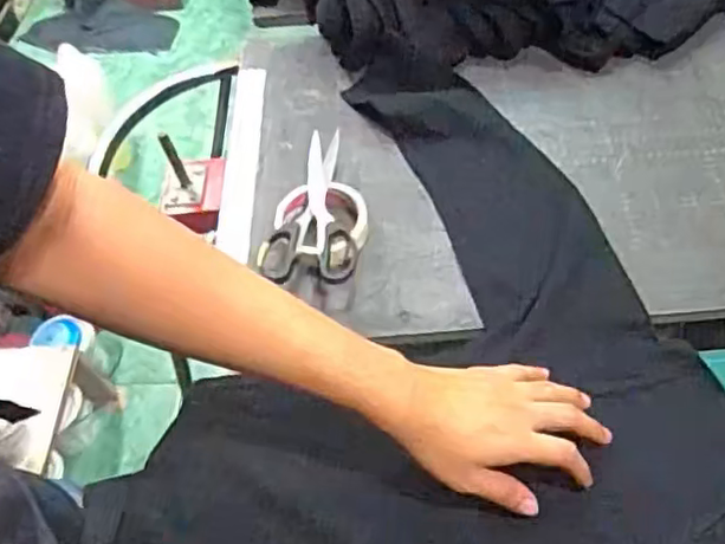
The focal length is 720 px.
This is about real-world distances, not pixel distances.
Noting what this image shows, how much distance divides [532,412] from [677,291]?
0.777ft

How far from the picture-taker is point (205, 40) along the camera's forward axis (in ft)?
8.453

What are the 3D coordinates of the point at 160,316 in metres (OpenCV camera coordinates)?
(-0.121, 0.026, 0.452)

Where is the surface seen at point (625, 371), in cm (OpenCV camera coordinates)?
(22.7, 8.6, 61.0)

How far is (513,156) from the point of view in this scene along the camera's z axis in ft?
2.578

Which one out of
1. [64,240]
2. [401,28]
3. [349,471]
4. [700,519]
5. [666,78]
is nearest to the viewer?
[64,240]

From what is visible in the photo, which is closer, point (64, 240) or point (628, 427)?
point (64, 240)

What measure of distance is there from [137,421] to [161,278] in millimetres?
1338

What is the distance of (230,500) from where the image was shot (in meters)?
0.598

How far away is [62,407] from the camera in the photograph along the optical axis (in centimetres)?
150.9

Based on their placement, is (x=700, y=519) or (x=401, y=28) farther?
(x=401, y=28)

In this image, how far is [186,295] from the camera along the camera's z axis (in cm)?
44.6

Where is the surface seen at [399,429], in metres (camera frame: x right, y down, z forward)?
(0.026, 0.107, 0.496)

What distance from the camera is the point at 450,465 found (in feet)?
1.644

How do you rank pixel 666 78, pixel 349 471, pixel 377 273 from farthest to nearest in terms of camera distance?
pixel 666 78 → pixel 377 273 → pixel 349 471

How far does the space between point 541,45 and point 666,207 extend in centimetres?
27.0

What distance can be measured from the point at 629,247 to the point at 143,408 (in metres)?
1.280

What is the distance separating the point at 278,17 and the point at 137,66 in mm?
1520

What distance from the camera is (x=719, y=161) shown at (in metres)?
0.742

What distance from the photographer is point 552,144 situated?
777 mm

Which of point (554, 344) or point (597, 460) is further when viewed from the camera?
point (554, 344)

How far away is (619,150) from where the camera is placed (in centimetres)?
76.3

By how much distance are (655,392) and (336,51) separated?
594mm
